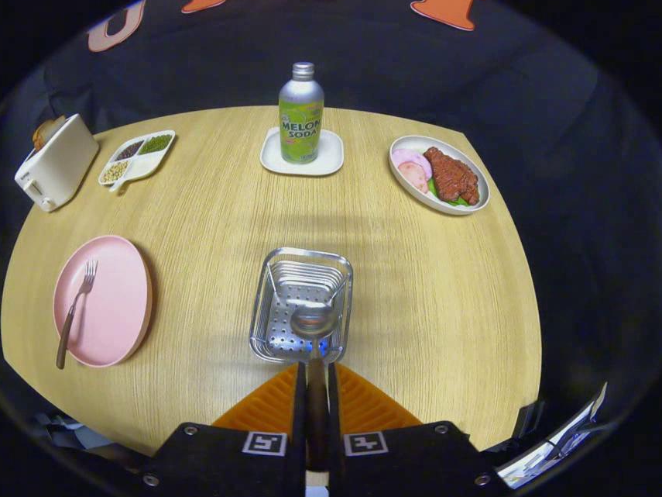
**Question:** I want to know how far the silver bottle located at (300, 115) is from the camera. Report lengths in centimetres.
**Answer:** Around 29.3 cm

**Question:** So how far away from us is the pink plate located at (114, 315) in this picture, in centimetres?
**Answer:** Around 23.7 cm

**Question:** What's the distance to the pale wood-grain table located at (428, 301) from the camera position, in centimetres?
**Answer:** Around 30.7 cm

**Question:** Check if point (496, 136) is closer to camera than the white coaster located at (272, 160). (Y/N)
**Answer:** N

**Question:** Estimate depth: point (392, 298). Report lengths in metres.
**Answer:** Around 0.304 m

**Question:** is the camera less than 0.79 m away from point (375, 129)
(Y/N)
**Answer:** Y

